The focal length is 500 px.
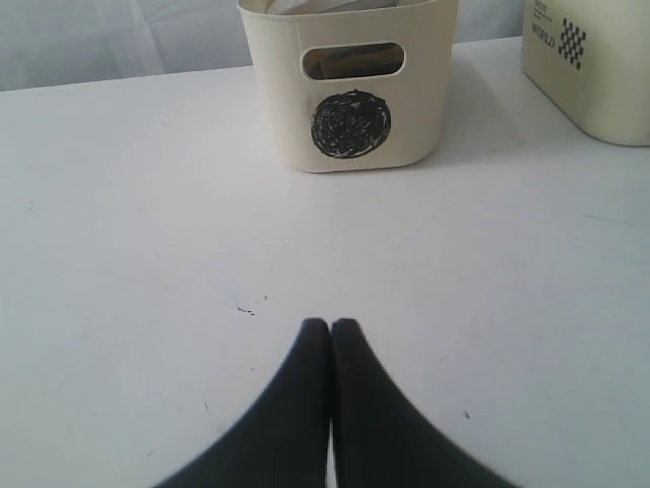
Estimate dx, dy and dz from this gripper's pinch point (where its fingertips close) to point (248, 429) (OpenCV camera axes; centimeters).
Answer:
(-1.3, -0.1, -4.6)

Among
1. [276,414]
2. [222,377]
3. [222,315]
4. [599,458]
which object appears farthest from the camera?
[222,315]

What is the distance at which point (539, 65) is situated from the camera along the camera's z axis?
1.575 ft

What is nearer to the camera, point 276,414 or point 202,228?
point 276,414

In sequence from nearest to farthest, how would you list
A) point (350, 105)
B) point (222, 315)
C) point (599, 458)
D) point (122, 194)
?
point (599, 458)
point (222, 315)
point (350, 105)
point (122, 194)

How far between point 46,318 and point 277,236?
0.155 metres

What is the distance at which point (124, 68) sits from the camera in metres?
0.698

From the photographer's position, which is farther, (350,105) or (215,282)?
(350,105)

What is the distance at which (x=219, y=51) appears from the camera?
68.7 centimetres

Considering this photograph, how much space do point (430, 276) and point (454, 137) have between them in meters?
0.189

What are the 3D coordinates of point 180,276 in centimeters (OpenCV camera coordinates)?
(-9.6, 3.7, 33.5)

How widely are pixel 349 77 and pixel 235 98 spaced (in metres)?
0.257

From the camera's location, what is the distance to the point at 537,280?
0.304m

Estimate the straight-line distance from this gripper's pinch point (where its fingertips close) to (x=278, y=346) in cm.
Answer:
16.6

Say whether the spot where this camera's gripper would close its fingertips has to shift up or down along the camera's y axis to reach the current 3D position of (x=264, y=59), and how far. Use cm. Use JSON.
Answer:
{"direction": "up", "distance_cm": 14.5}

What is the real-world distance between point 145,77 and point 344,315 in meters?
0.532

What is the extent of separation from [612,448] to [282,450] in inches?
8.30

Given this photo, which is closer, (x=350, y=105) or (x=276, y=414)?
(x=276, y=414)

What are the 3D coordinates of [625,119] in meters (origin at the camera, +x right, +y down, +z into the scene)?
(0.228, -0.077, 0.382)

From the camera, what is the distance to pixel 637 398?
0.237m

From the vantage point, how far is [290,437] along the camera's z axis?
0.232 ft

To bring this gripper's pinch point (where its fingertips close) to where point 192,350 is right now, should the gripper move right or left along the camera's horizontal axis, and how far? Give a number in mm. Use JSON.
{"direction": "left", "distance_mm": 75}

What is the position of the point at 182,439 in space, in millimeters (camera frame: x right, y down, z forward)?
(-67, 103, 238)

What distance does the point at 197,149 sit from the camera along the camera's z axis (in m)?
0.492

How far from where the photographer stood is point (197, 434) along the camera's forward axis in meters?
0.240

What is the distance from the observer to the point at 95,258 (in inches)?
14.10

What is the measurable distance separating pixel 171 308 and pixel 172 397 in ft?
0.217
